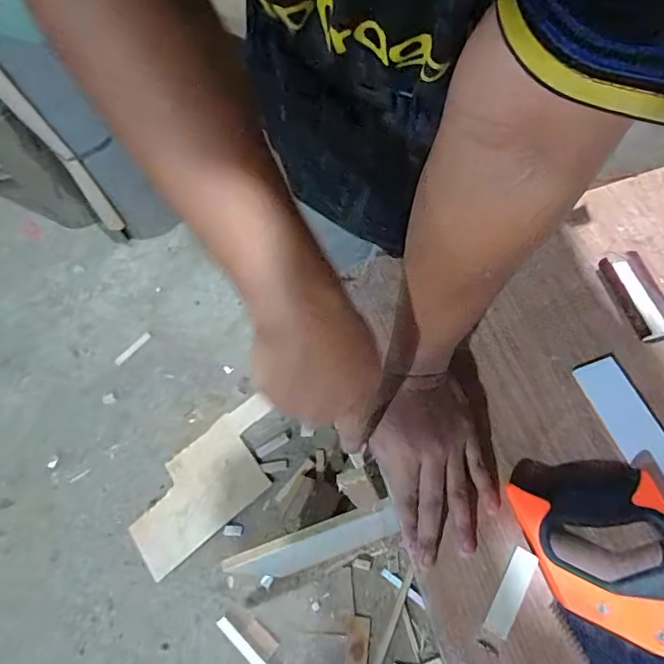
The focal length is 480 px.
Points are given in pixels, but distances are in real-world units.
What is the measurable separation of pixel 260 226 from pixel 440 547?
30.2cm

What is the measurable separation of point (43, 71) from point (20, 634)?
1345 millimetres

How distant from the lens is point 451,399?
16.48 inches

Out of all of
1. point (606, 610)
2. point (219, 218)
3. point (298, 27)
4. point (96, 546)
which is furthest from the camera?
point (96, 546)

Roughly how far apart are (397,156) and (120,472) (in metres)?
1.159

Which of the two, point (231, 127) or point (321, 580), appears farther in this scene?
point (321, 580)

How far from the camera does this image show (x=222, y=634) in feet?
3.424

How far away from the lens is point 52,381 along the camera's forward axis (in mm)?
1418

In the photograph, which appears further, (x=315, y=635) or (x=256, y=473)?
(x=256, y=473)

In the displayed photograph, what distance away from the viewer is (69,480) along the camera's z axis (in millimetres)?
1277

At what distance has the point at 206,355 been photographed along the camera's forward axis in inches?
54.64

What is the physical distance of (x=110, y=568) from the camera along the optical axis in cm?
116.0

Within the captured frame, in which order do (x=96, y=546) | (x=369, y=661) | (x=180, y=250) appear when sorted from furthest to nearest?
(x=180, y=250), (x=96, y=546), (x=369, y=661)

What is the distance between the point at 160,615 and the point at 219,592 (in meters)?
0.135

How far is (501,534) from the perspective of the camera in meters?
0.388

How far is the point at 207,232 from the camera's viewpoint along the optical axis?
0.853 feet

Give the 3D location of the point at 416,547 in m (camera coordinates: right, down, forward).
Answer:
(0.071, 0.178, 0.389)

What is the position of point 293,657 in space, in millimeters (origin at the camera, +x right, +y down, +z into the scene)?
(-77, 679, 1000)

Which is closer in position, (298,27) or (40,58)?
(298,27)

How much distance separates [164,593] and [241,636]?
0.211 metres

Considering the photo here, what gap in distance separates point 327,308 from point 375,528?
36.88 inches

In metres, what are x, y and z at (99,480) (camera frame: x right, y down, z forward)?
(-0.579, 0.377, 1.263)

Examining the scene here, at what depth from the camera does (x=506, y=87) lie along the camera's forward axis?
201 mm
